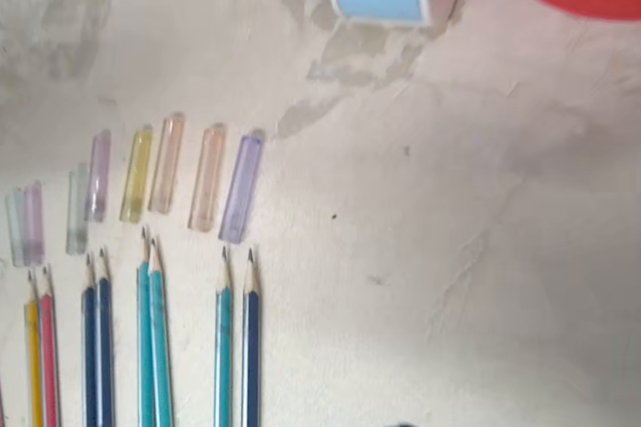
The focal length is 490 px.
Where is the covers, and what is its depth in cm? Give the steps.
Location: (167, 173)
Endpoints: (159, 213), (175, 113)
Size in the image = √((175 − 159)² + (213 − 113)²) = 101 px
True size ≈ 5.2 cm
Distance from the camera = focal length × true size ÷ size in the image = 490 × 5.2 ÷ 101 = 25.2 cm
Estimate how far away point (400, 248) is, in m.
0.194
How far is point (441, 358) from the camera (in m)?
0.178
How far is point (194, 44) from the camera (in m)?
0.276
